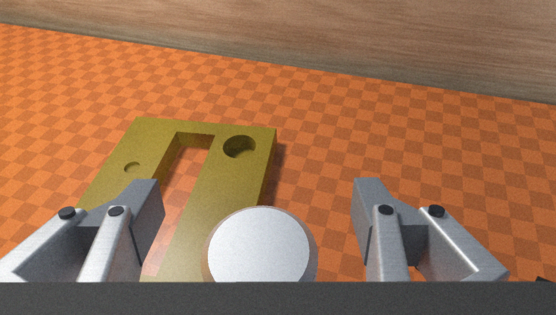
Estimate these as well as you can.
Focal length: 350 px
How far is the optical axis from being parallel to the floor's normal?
43°
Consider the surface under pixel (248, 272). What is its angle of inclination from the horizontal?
0°
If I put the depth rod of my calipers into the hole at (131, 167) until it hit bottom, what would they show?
0.004 m
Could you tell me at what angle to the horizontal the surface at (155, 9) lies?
90°
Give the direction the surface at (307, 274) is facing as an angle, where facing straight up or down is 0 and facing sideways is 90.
45°
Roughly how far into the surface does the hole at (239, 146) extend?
0.020 m
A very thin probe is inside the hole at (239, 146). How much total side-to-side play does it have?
0.034 m
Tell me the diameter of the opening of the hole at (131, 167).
0.015 m
